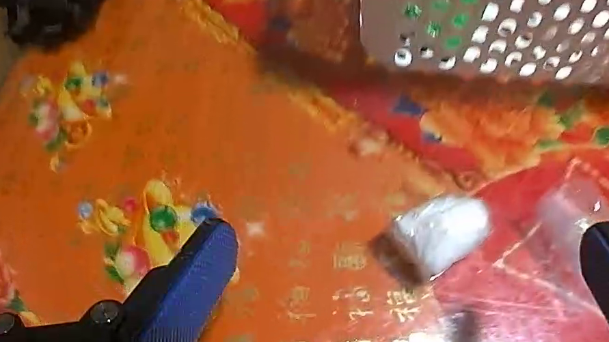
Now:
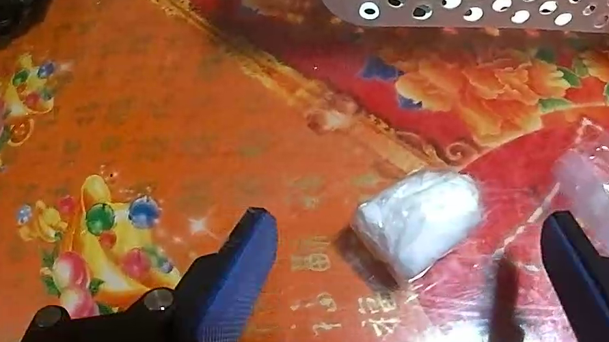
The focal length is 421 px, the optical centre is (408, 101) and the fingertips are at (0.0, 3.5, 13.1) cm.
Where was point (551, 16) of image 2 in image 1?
[553, 71]
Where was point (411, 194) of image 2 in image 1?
[436, 211]
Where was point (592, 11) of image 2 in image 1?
[588, 68]
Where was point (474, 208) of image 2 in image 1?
[484, 226]
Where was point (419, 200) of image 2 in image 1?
[442, 217]
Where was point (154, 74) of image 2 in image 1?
[208, 95]
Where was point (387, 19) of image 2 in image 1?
[417, 66]
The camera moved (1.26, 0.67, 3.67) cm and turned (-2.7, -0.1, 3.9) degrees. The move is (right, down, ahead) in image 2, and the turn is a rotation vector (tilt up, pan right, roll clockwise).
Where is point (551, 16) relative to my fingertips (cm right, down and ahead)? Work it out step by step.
Same point in image 1: (553, 71)
Lens distortion: too large to triangulate
Depth ≈ 18.8 cm
Right of the camera ≈ 6.8 cm
Down from the camera ≈ -4.0 cm
From the fingertips = (right, down, depth) - fingertips = (6.8, -4.0, 18.8) - (0.0, 3.5, 13.1) = (6.8, -7.5, 5.7) cm
Between the fingers? no
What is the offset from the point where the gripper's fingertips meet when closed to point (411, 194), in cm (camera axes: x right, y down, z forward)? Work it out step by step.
Same point in image 1: (436, 211)
Lens distortion: too large to triangulate
Depth ≈ 12.1 cm
Right of the camera = (x - centre x) × depth / focal length = (411 - 408) × 12.1 / 421 = 0.1 cm
Down from the camera = (y - centre y) × depth / focal length = (194 - 101) × 12.1 / 421 = 2.7 cm
From the fingertips = (right, down, depth) - fingertips = (0.1, 2.7, 12.1) - (0.0, 3.5, 13.1) = (0.1, -0.8, -1.0) cm
Between the fingers? yes
